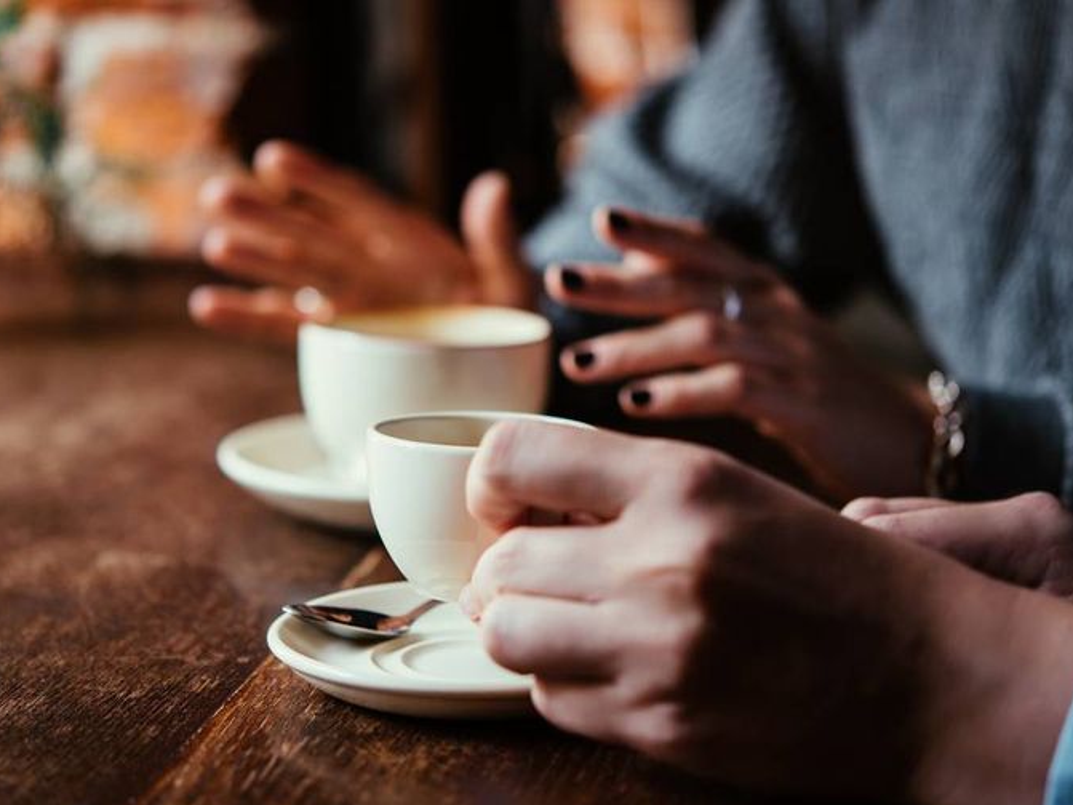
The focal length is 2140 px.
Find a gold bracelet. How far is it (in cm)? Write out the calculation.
Location: (945, 436)
Opposite edges: (944, 496), (947, 376)
Apparent size = √((947 - 944)² + (496 - 376)²) = 120 px
Real size ≈ 5.1 cm
Depth = focal length · real size / apparent size = 2140 · 5.1 / 120 = 91.0 cm
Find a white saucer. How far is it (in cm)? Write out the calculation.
Location: (403, 661)
Opposite edges: (266, 632), (528, 690)
Apparent size = √((528 - 266)² + (690 - 632)²) = 268 px
Real size ≈ 8.2 cm
Depth = focal length · real size / apparent size = 2140 · 8.2 / 268 = 65.5 cm
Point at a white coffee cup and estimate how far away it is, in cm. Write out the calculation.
Location: (416, 370)
Opposite edges: (301, 392), (547, 344)
Apparent size = √((547 - 301)² + (392 - 344)²) = 251 px
Real size ≈ 9.9 cm
Depth = focal length · real size / apparent size = 2140 · 9.9 / 251 = 84.4 cm
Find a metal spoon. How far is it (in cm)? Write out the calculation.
Location: (357, 620)
Opposite edges: (283, 612), (438, 604)
Apparent size = √((438 - 283)² + (612 - 604)²) = 155 px
Real size ≈ 4.9 cm
Depth = focal length · real size / apparent size = 2140 · 4.9 / 155 = 67.7 cm
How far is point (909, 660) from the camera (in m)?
0.59
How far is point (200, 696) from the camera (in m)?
0.66
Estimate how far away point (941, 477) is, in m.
0.90
